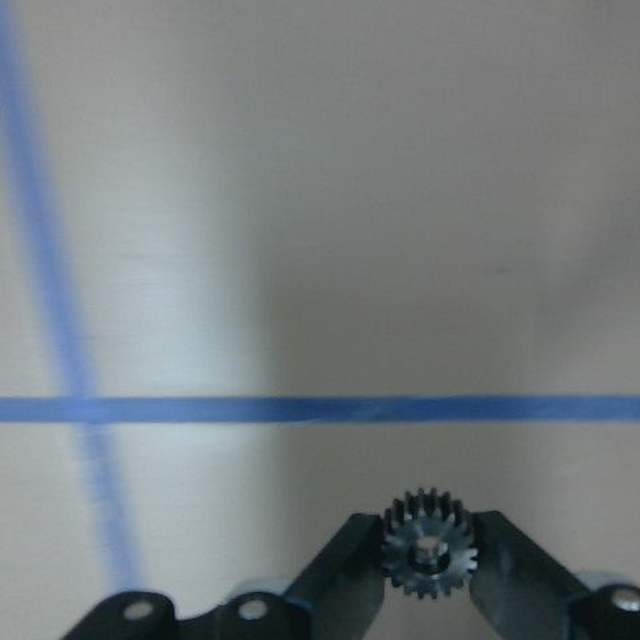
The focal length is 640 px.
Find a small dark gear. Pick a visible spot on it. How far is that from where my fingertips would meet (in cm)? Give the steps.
Where the fingertips would meet: pixel (423, 541), depth ≈ 16.0 cm
Small dark gear: pixel (430, 554), depth ≈ 13.5 cm
Forward = object depth - fingertip depth = 13.5 - 16.0 = -2.5 cm
Right of the fingertips ≈ -0.1 cm
Down from the fingertips ≈ -0.6 cm
Total distance = sqrt(forward^2 + right^2 + down^2) = sqrt((-2.5)^2 + (-0.1)^2 + (-0.6)^2) = 2.6 cm
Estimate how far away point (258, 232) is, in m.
0.211
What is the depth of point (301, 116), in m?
0.200
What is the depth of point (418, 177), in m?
0.203
